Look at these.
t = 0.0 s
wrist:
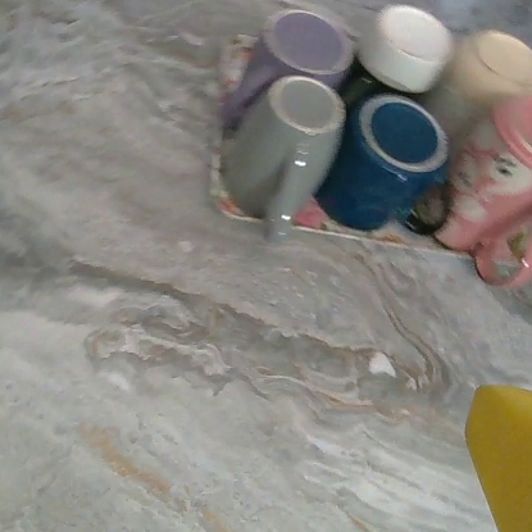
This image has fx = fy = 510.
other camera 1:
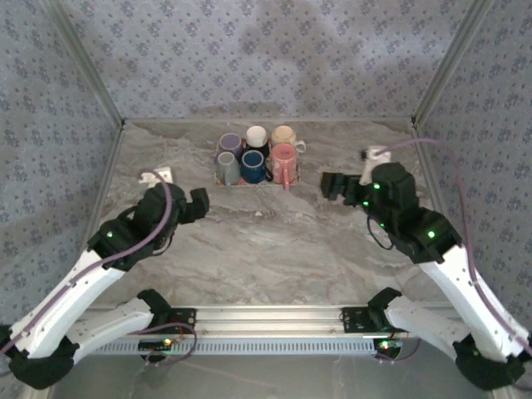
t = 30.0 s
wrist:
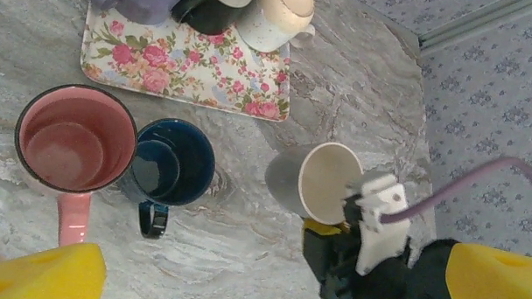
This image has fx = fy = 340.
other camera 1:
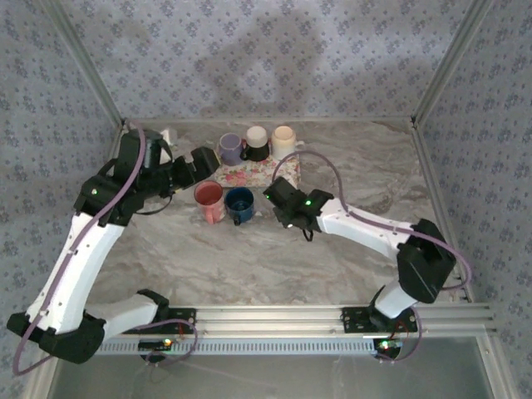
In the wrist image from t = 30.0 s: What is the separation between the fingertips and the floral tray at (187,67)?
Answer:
40.9 cm
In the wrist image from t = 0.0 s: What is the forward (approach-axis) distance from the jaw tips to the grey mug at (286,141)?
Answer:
27.6 cm
